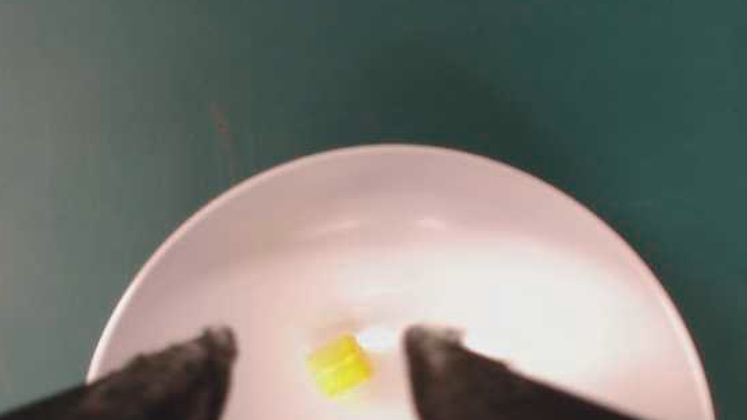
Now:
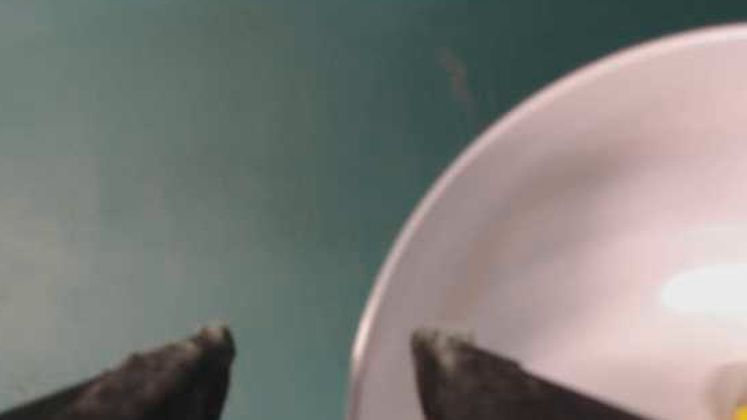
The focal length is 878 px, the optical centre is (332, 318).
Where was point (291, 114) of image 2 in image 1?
[68, 151]
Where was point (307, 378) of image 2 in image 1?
[62, 387]
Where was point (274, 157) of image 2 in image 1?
[50, 188]
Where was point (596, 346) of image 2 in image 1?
[305, 381]
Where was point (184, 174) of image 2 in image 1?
out of view
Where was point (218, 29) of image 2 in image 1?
[8, 65]
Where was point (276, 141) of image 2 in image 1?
[52, 174]
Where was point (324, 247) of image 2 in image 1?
[88, 273]
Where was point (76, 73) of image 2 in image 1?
out of view
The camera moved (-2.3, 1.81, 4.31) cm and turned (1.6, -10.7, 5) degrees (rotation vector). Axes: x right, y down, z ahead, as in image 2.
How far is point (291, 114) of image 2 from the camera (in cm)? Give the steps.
In image 1: (68, 151)
Lens distortion: small
Corrected for the turn = (68, 151) rotated by (-1.6, 10.7, -5) degrees = (228, 198)
Disparity in y = 198 - 114 = 84 px
Pixels from centre = 198 - 318 = -120 px
Depth = (focal length · move down - pixels from centre · move ahead) / disparity = (878 · 1.81 - (-120) · 4.31) / 84 = (1589.18 - (-517.2)) / 84 = 2106.38 / 84 = 25.1 cm
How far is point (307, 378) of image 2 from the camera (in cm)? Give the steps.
In image 1: (62, 387)
Lens distortion: small
Corrected for the turn = (62, 387) rotated by (-1.6, 10.7, -5) degrees = (241, 424)
Disparity in x = 241 - 307 = -66 px
Pixels from centre = 241 - 332 = -91 px
Depth = (focal length · move right - pixels from centre · move ahead) / disparity = (878 · (-2.3) - (-91) · 4.31) / (-66) = (-2019.4 - (-392.21)) / (-66) = -1627.19 / (-66) = 24.7 cm
